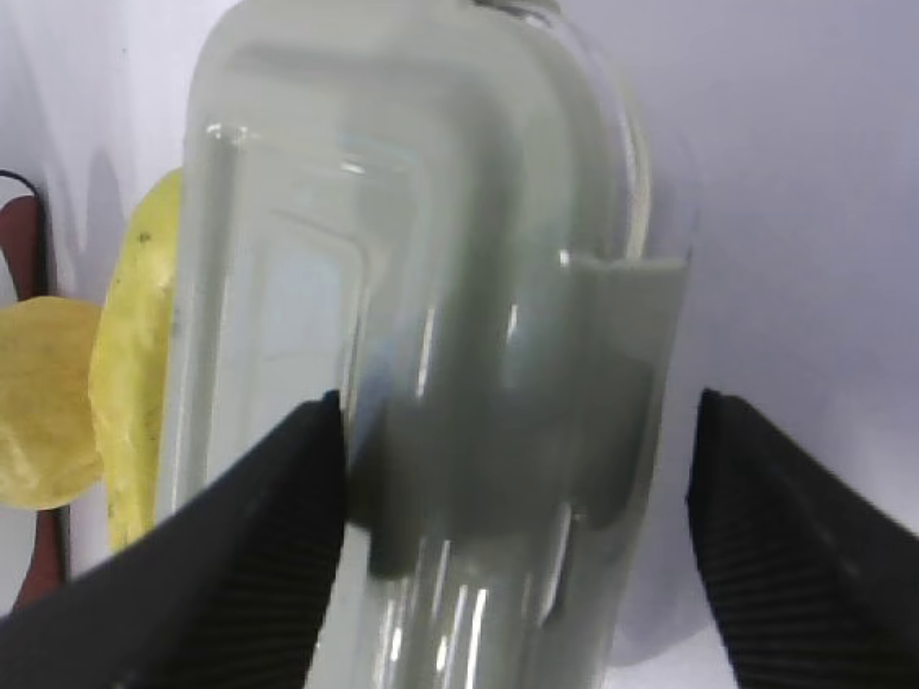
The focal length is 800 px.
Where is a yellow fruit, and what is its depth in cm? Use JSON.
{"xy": [49, 456], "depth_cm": 27.0}
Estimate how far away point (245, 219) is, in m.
0.137
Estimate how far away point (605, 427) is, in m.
0.100
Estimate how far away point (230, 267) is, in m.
0.138
